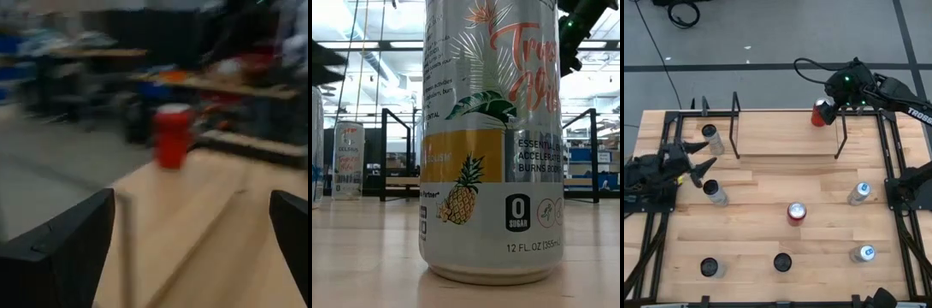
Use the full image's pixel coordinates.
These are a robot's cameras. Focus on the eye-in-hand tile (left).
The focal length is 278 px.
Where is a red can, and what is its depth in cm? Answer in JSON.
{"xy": [172, 135], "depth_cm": 52.6}
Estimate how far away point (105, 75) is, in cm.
393.4
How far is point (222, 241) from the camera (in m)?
0.434
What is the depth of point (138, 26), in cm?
411.1
